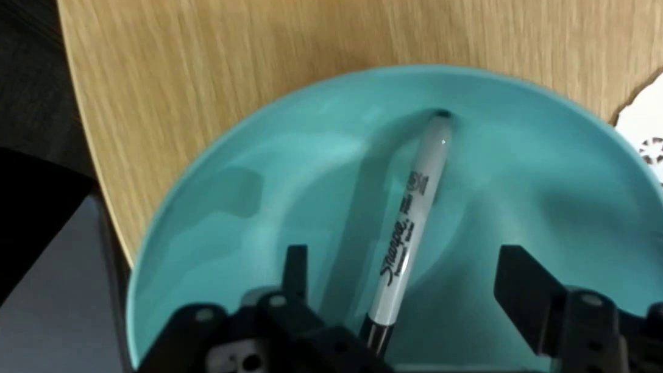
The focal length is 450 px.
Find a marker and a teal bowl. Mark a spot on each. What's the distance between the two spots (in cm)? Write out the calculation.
Marker: at (412, 219), depth: about 17.2 cm
Teal bowl: at (559, 180), depth: about 15.3 cm
Difference across the image: about 4.8 cm
Depth difference = 17.2 - 15.3 = 1.9 cm
Straight-line distance = sqrt(difference across the image^2 + depth difference^2) = sqrt(4.8^2 + 1.9^2) = 5.2 cm
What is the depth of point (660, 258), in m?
0.137
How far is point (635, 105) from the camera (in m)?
0.180
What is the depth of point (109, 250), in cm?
42.9
